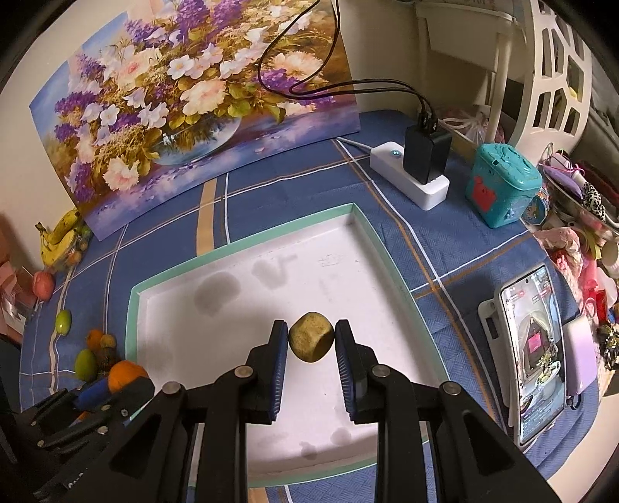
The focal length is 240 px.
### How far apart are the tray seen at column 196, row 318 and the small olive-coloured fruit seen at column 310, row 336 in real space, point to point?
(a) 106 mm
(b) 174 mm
b

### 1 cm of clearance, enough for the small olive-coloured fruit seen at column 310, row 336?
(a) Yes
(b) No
b

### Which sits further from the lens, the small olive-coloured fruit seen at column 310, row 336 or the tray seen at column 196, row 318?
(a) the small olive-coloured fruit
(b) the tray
b

